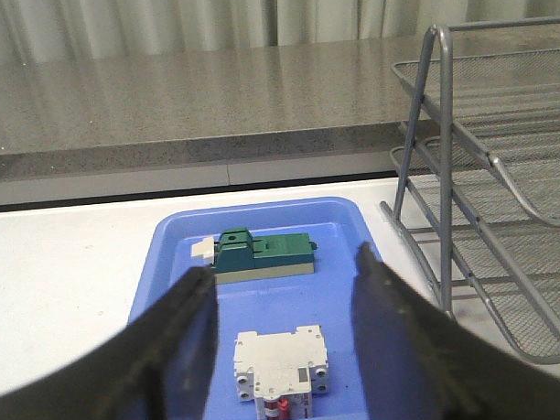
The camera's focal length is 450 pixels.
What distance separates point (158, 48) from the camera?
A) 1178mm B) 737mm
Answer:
A
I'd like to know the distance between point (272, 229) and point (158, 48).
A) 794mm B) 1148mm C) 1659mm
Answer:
A
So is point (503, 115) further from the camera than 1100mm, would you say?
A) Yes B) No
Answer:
B
